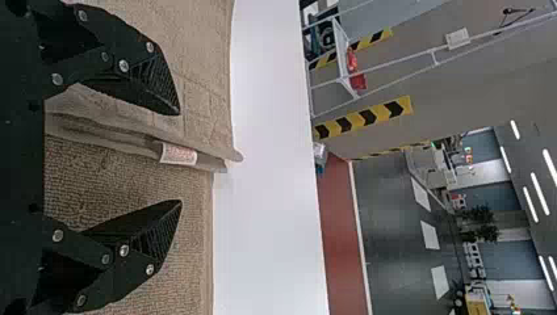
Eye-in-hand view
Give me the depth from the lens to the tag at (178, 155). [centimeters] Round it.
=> 22 centimeters
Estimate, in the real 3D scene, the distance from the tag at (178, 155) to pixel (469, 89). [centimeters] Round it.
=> 205 centimeters
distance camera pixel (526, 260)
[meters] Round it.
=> 11.12 meters
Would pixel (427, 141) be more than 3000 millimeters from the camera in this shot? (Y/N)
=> N
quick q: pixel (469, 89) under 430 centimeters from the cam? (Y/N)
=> Y
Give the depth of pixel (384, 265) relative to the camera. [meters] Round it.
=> 3.27 meters
